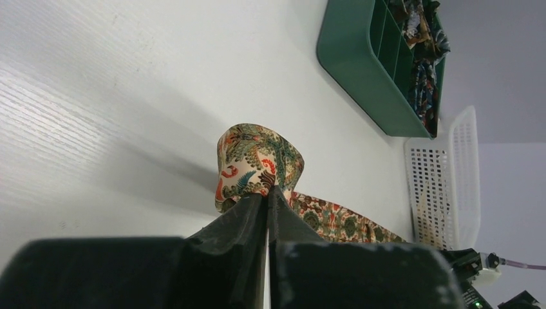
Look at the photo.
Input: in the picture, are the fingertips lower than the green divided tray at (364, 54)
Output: Yes
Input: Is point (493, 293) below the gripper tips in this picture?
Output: Yes
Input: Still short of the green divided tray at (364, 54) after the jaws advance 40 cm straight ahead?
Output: No
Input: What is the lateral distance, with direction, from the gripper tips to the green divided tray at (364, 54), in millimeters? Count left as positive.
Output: -110
